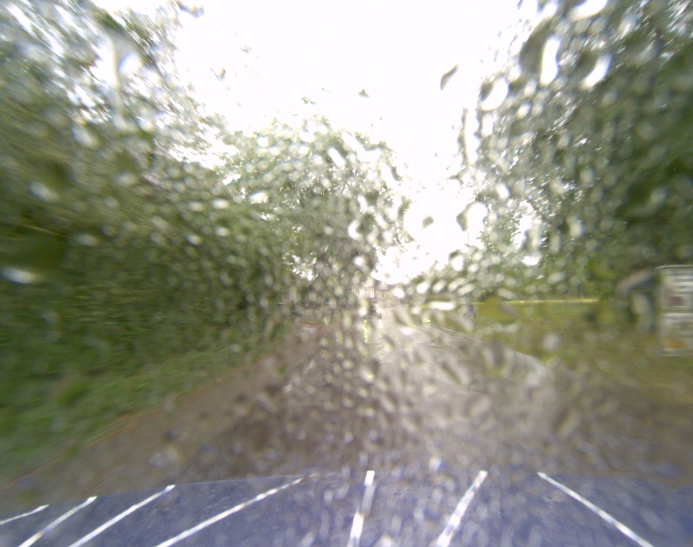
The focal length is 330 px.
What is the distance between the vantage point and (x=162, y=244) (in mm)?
5641

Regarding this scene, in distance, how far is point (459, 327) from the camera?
1943 centimetres

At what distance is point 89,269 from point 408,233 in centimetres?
2131

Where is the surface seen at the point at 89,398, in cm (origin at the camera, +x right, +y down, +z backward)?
(-319, 159, -432)

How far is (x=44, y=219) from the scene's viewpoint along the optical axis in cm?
370

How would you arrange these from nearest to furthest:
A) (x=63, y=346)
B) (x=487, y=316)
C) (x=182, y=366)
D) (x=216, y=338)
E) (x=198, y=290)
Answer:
(x=63, y=346), (x=182, y=366), (x=198, y=290), (x=216, y=338), (x=487, y=316)

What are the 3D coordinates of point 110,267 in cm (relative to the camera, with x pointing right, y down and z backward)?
(-315, -5, -480)

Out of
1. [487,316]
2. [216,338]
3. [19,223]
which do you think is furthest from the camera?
[487,316]

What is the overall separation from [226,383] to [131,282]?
2531mm

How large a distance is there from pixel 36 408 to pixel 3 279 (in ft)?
4.78

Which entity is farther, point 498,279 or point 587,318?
point 498,279

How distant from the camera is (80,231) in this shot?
14.2 feet

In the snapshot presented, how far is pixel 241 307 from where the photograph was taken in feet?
32.8

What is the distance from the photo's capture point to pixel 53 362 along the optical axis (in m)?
4.03

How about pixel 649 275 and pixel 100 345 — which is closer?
pixel 100 345

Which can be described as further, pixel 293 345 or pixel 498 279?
pixel 498 279

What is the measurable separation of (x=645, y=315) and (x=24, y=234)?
12.1m

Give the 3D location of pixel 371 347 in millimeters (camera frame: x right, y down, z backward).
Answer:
(992, 2756, -12045)

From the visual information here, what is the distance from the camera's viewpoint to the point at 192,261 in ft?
21.6

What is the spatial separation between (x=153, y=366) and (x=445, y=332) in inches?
591

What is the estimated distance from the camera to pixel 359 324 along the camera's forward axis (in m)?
23.9

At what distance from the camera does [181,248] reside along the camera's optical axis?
610 centimetres

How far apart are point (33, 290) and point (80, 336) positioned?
79 centimetres
